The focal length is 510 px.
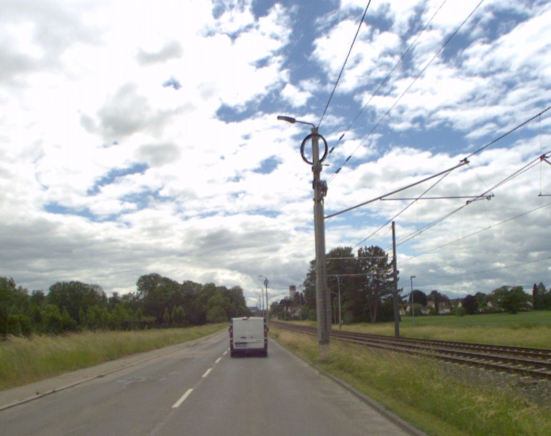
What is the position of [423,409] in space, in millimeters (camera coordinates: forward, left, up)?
(7851, -2347, -3007)

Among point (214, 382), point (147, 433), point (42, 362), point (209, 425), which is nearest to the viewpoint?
point (147, 433)

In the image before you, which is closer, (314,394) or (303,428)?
(303,428)

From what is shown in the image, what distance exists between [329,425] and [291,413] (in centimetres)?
122

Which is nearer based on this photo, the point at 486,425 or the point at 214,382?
the point at 486,425

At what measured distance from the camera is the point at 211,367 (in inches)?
754

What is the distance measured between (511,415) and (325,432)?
7.91ft

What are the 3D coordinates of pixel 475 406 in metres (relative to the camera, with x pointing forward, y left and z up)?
(6.60, -2.65, -2.48)

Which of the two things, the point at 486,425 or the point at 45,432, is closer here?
the point at 486,425

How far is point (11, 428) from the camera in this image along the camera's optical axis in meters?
7.78

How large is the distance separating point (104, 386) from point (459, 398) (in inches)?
403

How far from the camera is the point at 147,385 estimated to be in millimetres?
13667

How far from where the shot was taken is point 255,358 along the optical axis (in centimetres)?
2373

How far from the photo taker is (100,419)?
838 cm

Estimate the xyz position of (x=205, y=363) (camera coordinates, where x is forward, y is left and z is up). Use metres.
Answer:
(21.05, 3.10, -6.17)

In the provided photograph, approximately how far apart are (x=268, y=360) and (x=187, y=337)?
35646 mm

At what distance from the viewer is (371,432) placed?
6.87 metres

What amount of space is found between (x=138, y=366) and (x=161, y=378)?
6.18 metres

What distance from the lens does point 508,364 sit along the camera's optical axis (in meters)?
17.0

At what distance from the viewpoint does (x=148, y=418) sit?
8215 mm

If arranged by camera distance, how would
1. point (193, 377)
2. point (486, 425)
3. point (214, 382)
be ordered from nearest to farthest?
point (486, 425) < point (214, 382) < point (193, 377)

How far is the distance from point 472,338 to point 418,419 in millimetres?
29359

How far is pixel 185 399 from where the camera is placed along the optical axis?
34.0 ft
